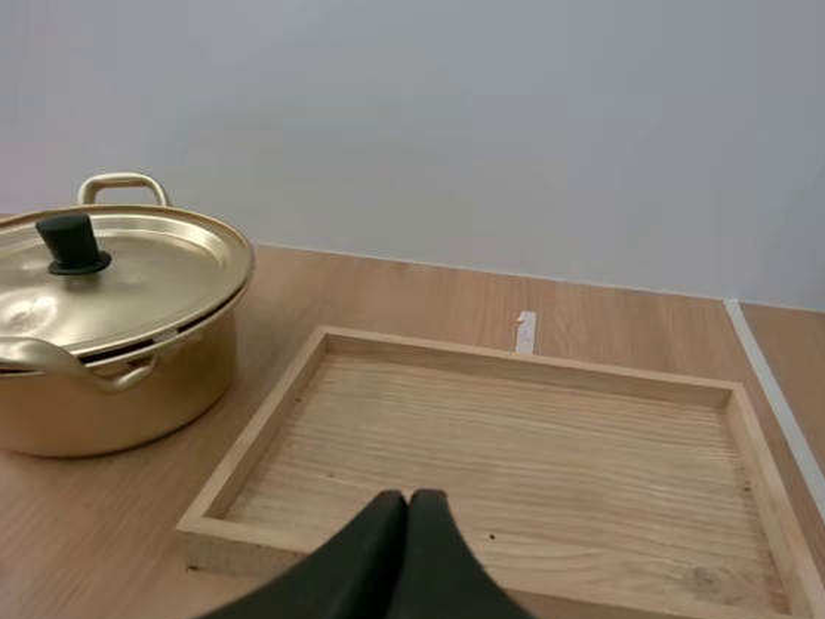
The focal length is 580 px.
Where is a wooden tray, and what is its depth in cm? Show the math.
Position in the image: (618, 496)
Edges: (234, 444), (802, 533)
Span in pixels = √((802 − 234)² + (533 − 444)²) = 575 px
Physical span ≈ 25.9 cm
Depth = focal length × physical span ÷ span in pixels = 580 × 25.9 ÷ 575 = 26.1 cm
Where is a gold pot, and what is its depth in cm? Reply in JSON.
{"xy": [119, 296], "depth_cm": 27.5}
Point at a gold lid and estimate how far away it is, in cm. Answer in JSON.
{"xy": [181, 262], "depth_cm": 31.4}
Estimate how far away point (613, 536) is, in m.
0.259
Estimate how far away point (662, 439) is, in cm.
31.4
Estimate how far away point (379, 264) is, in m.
0.482
